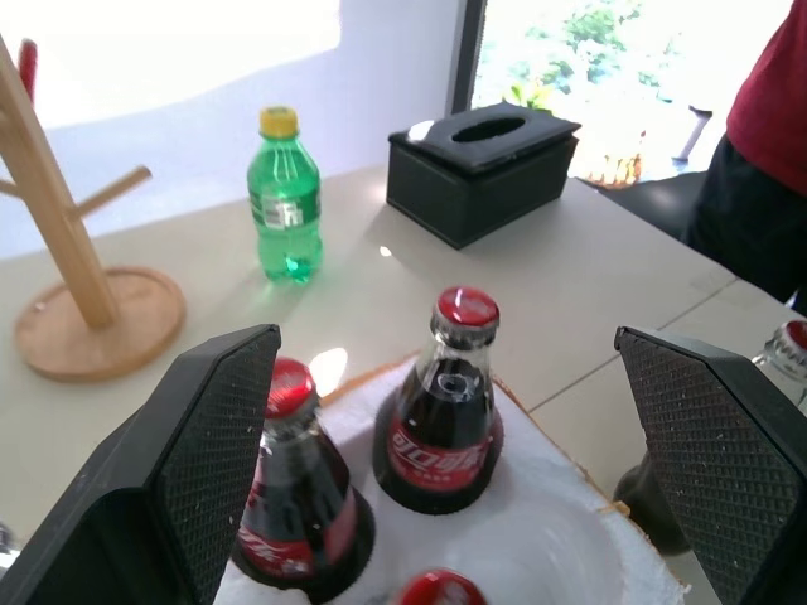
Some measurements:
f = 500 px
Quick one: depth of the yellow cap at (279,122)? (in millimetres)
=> 424mm
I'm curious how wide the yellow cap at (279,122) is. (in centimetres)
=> 3.2cm
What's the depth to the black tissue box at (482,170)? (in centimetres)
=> 53.1cm
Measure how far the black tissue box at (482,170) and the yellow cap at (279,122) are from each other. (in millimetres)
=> 218mm
